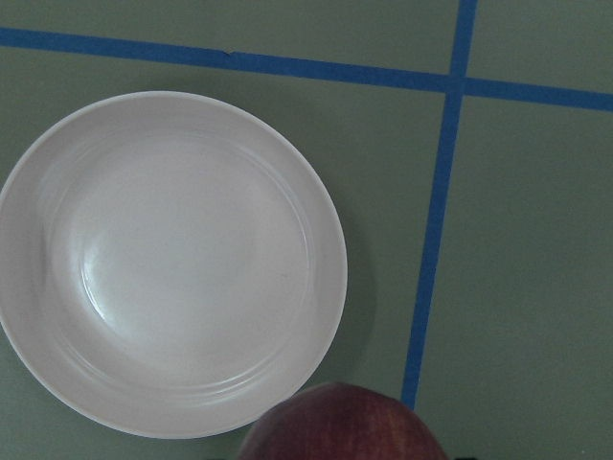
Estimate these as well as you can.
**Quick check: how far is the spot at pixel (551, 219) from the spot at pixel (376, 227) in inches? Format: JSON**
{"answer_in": 4.4}

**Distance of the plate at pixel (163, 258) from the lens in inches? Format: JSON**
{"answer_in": 10.9}

